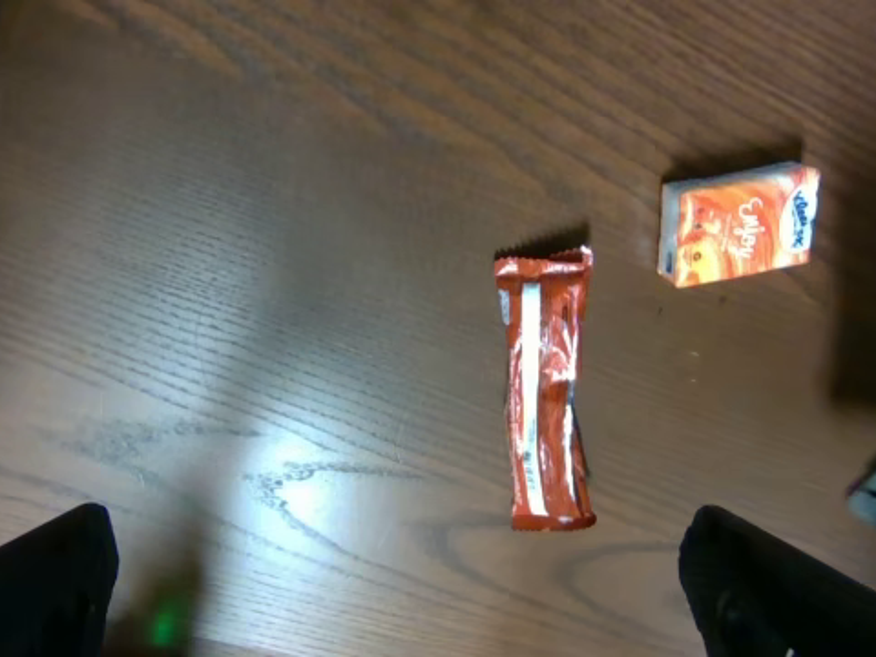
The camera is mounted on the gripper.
The length of the orange packet near (734, 218) is about 75 mm.
The physical width of the orange packet near (734, 218) comes out to 52 mm.
